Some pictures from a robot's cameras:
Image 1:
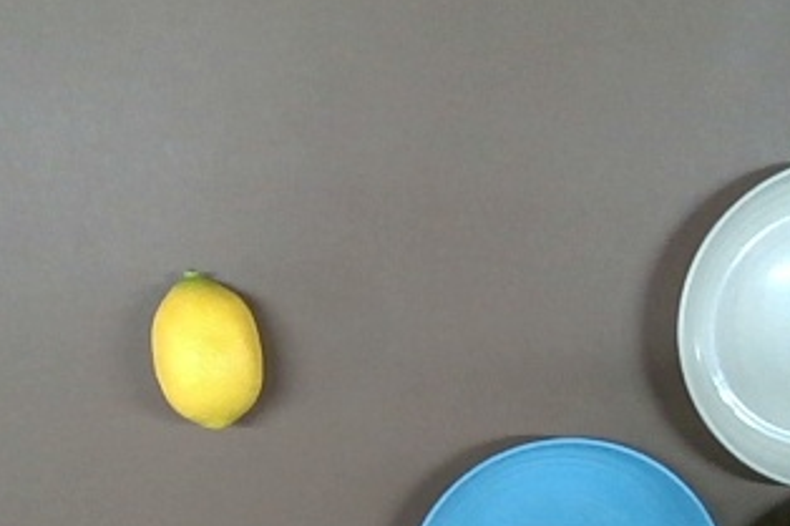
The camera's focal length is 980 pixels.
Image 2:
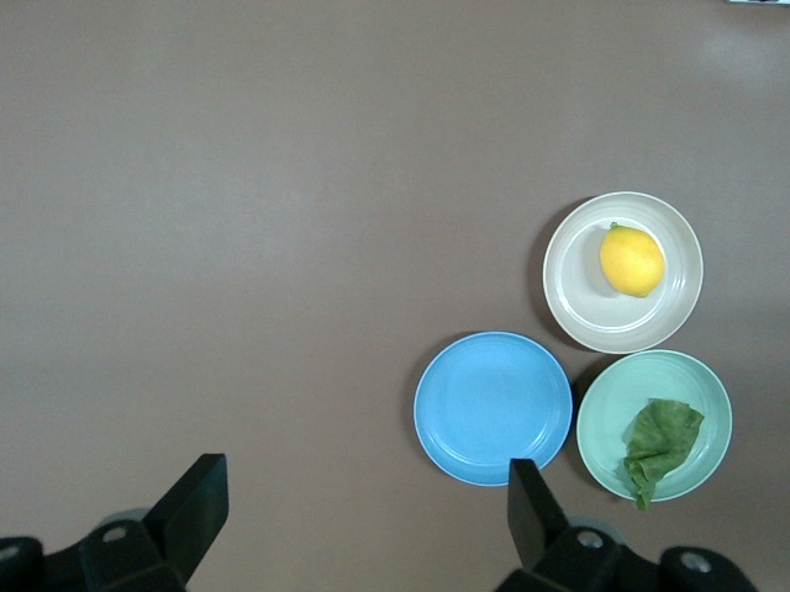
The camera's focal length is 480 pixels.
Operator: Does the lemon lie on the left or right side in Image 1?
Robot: left
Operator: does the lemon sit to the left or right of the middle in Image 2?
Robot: right
